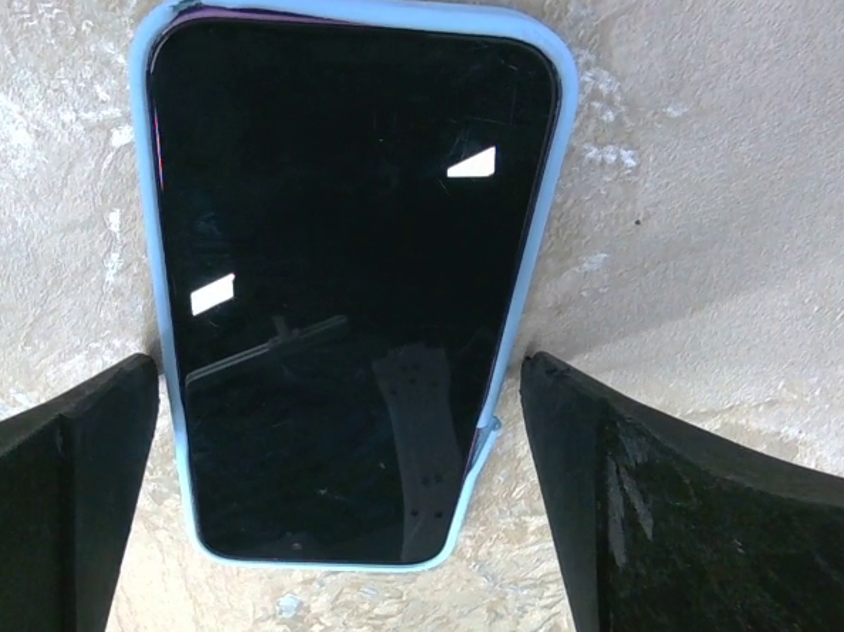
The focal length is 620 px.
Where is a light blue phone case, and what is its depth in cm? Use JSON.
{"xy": [441, 17], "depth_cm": 10.1}
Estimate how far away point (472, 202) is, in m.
0.118
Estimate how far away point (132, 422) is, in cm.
13.1
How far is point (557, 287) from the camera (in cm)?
13.8
